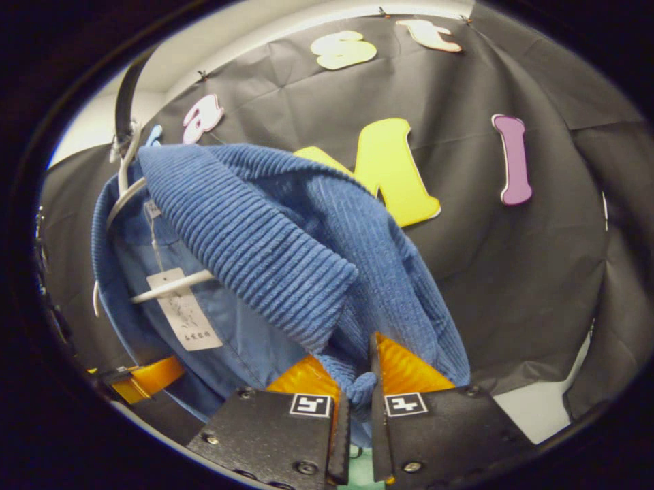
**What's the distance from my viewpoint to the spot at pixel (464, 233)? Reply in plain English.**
Looks like 464 millimeters.

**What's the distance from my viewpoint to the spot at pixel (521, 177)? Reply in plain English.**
Looks like 374 millimeters.

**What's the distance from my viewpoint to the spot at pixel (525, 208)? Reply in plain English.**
Looks like 399 millimeters.

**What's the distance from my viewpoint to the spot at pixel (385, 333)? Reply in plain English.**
Looks like 125 millimeters.

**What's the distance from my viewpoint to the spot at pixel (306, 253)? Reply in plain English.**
Looks like 98 millimeters.

